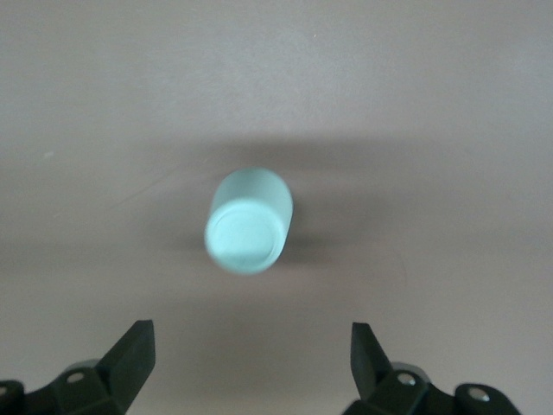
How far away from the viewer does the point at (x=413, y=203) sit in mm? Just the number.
314

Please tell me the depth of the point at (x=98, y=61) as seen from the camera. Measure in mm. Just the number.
278

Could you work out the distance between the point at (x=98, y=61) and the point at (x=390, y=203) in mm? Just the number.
285

